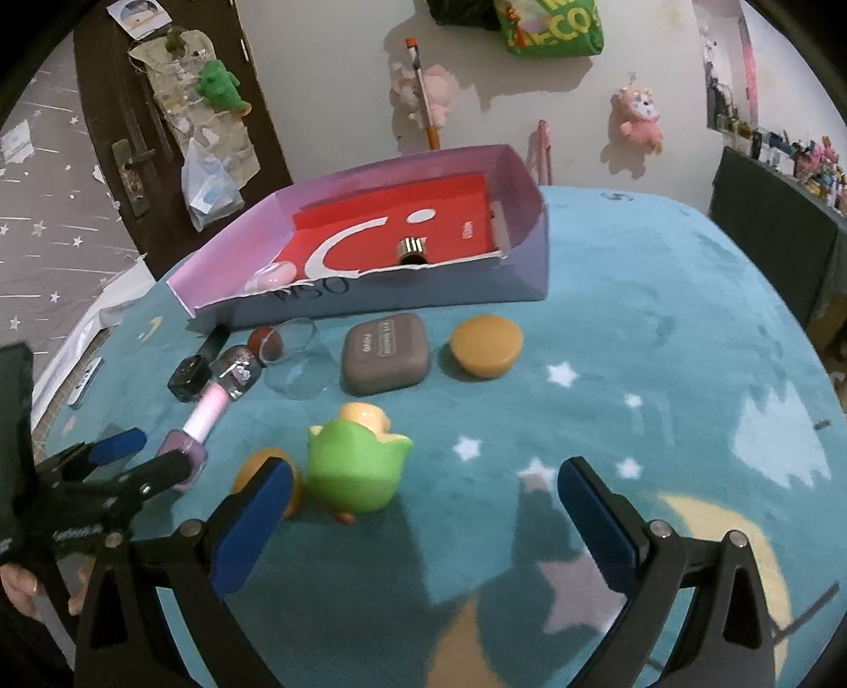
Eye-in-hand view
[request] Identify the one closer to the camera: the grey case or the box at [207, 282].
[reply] The grey case is the nearer one.
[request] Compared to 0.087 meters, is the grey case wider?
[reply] No.
